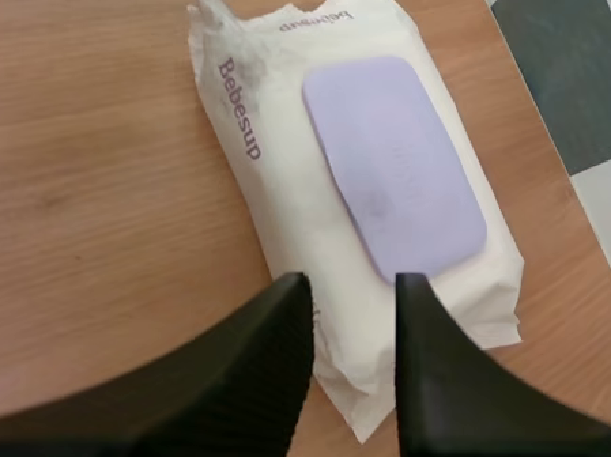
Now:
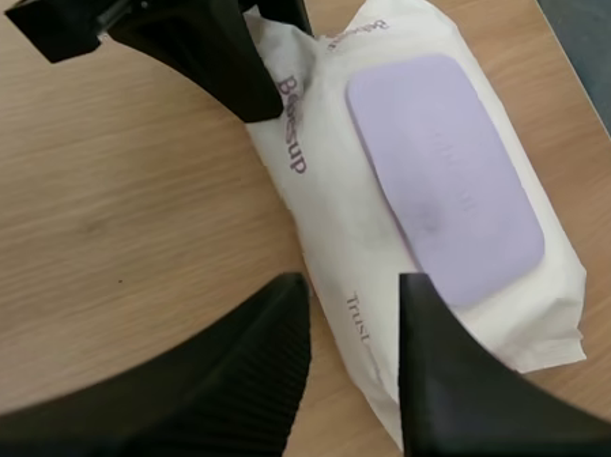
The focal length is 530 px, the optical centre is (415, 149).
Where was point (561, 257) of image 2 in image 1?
[501, 247]
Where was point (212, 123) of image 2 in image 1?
[175, 108]
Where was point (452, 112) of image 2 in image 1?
[407, 109]
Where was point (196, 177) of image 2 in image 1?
[157, 160]
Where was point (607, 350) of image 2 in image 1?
[542, 336]
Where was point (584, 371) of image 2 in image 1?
[521, 355]
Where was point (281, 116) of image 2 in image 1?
moved
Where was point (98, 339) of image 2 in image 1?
[52, 312]
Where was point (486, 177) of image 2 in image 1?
[435, 170]
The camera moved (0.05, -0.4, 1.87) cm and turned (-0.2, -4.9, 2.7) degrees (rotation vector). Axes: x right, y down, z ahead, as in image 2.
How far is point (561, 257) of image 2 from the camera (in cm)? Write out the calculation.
Match in image 1: (501, 247)
Lens distortion: small
Corrected for the turn = (501, 247) rotated by (0.2, 4.9, -2.7) degrees = (553, 242)
Shift in y = 242 - 257 = -15 px
Pixels from centre = 242 - 149 = 93 px
Depth = (focal length · move down - pixels from centre · move ahead) / shift = (530 · (-0.4) - 93 · 1.87) / (-15) = (-212 - 173.91) / (-15) = -385.91 / (-15) = 25.7 cm
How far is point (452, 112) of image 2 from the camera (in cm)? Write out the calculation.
Match in image 1: (407, 109)
Lens distortion: small
Corrected for the turn = (407, 109) rotated by (0.2, 4.9, -2.7) degrees = (450, 106)
Shift in y = 106 - 112 = -6 px, too small to triangulate
Depth ≈ 24.4 cm
